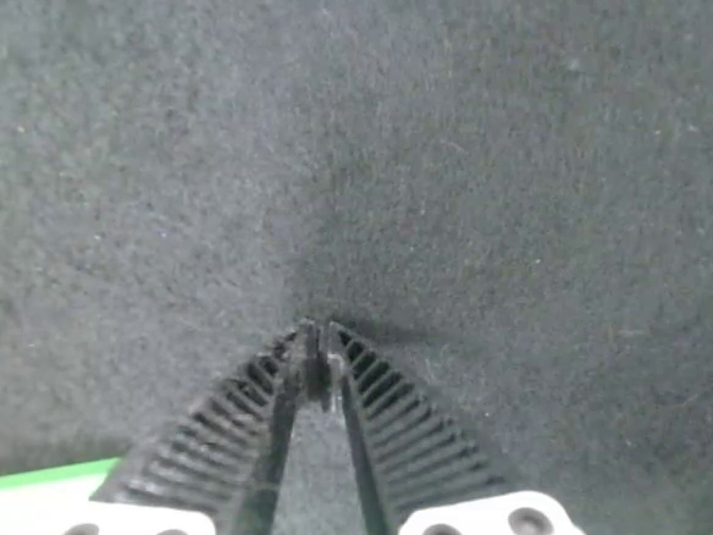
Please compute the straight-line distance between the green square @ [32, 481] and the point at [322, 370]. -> 0.076m.
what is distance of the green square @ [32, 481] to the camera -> 0.133m.
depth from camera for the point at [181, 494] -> 0.082m.
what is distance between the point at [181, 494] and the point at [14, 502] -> 0.076m.
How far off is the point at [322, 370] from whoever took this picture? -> 0.123m.
